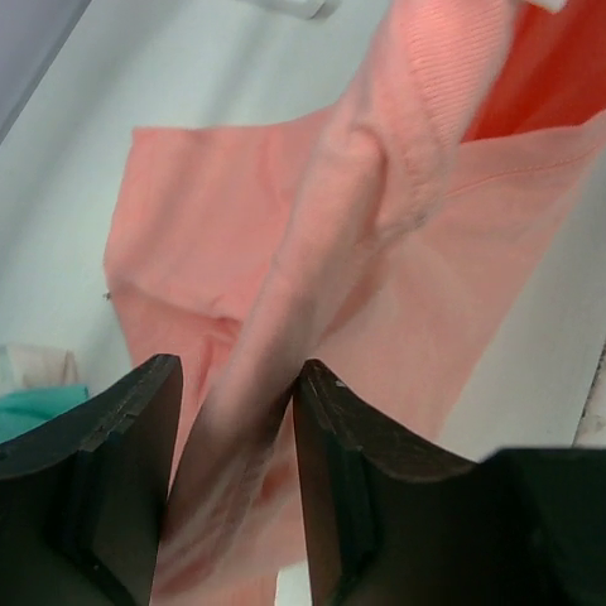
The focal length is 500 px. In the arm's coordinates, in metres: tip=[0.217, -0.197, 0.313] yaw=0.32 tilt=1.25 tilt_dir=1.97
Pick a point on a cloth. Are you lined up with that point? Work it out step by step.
Cloth: at (366, 234)
Going straight down, the gripper lands at: (325, 451)
Offset right in the picture ≈ 0.041 m
Offset up in the picture ≈ 0.026 m
Picture right, in the arm's axes = (cos(yaw), sin(yaw)) = (cos(0.32), sin(0.32)) = (0.949, 0.315)
Picture up, in the arm's axes = (-sin(yaw), cos(yaw)) = (-0.315, 0.949)
Move = offset right × picture right + offset up × picture up = 0.041 × (0.949, 0.315) + 0.026 × (-0.315, 0.949) = (0.031, 0.038) m
Target = tip + move = (0.217, -0.197) + (0.031, 0.038) = (0.248, -0.159) m
Length of the move = √(0.031² + 0.038²) = 0.049 m
Lined up (within 0.02 m)? 0.049 ≥ 0.02, so no
